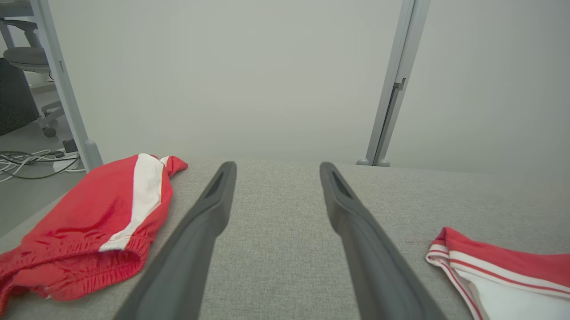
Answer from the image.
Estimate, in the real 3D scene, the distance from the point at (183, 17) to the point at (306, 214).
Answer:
0.611 m.
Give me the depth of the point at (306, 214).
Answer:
0.283 m.
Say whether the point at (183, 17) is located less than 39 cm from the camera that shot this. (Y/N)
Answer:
N.
